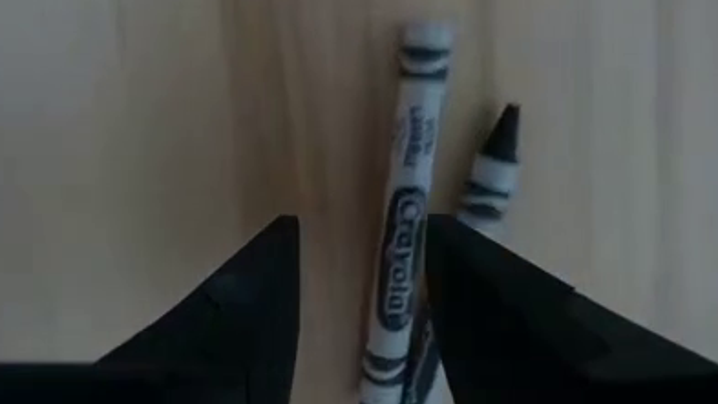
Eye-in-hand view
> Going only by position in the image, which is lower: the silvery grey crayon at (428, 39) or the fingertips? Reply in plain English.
The fingertips are lower in the image.
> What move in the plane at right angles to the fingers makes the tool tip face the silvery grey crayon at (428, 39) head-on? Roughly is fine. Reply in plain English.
1 cm right and 3 cm up, then it's aligned.
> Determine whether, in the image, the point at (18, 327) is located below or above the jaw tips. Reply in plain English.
The point at (18, 327) appears below the jaw tips in the image.
